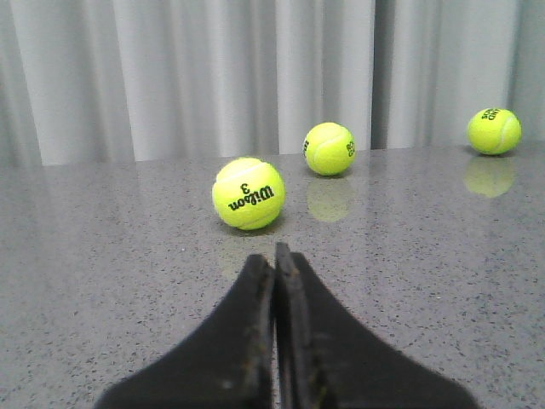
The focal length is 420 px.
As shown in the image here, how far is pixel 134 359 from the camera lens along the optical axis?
0.240m

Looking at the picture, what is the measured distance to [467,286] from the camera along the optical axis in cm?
29.3

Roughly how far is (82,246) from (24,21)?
0.388 metres

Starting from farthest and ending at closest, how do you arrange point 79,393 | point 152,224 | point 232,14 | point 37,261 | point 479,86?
point 479,86 → point 232,14 → point 152,224 → point 37,261 → point 79,393

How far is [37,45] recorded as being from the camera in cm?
60.0

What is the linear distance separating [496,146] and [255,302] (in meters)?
0.583

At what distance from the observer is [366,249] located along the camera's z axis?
1.152ft

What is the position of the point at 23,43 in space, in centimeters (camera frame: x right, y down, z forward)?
(-35.2, -19.9, 59.3)

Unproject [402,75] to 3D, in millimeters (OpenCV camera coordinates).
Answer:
(197, -168, 642)

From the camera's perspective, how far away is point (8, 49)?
24.12 inches

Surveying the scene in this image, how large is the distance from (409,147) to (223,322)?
0.631 m

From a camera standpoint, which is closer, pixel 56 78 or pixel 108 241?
pixel 108 241

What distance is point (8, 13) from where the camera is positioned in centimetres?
59.4

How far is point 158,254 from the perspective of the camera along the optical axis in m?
0.361

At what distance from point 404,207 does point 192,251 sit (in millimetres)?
221

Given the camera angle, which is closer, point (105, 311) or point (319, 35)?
point (105, 311)

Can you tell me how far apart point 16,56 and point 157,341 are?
0.548 meters

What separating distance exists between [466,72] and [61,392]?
2.174 feet

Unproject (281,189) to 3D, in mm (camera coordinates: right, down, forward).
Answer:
(8, 4, 385)

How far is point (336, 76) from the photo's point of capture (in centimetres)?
65.6

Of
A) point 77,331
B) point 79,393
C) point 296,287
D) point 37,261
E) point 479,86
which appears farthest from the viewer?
point 479,86

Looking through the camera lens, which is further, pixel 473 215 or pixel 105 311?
pixel 473 215

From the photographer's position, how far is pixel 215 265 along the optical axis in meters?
0.337
